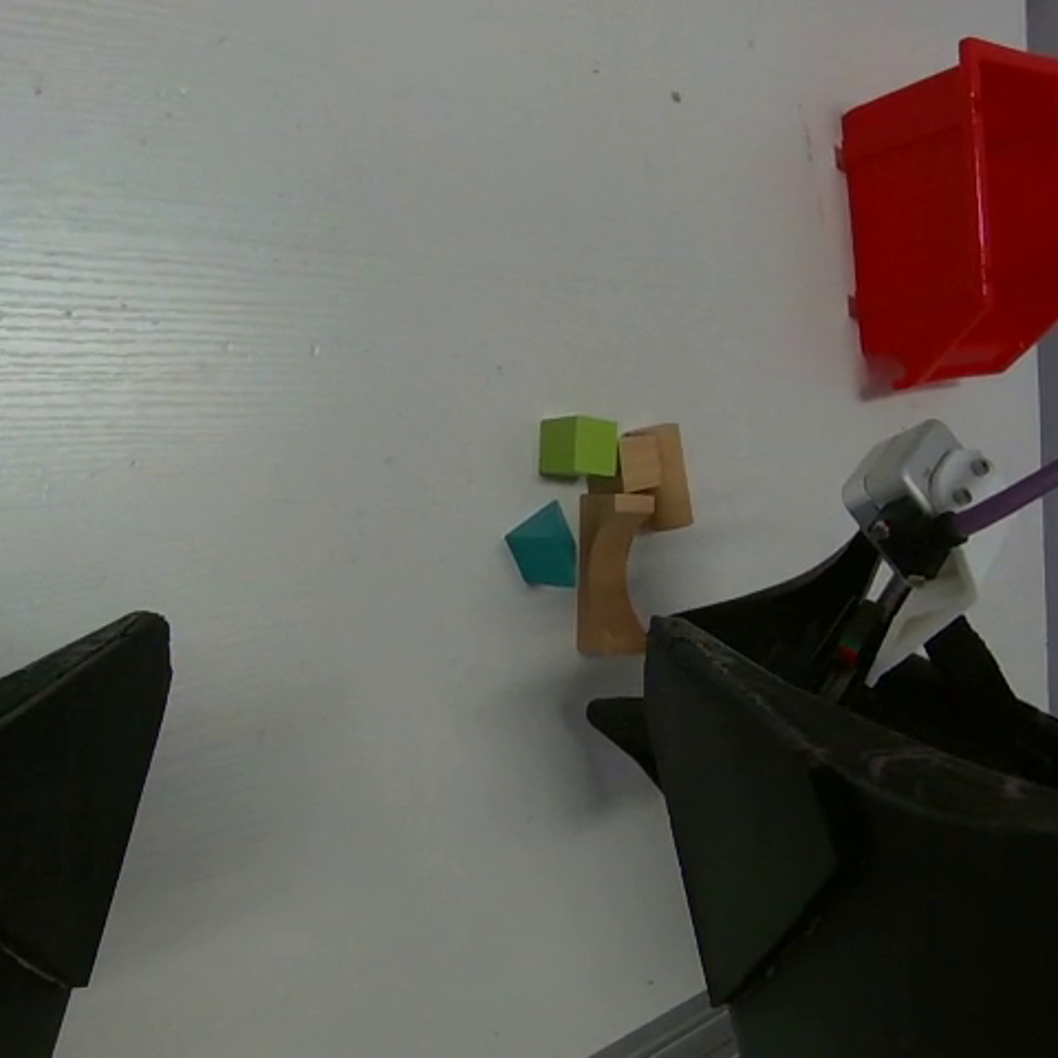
If you rescaled a life-size picture of the teal block @ [545, 549] to the real size of the red bin @ [957, 164], would it get smaller?
no
If this photo were printed across a two-page spread, which page would the red bin @ [957, 164] be on, left or right?
right
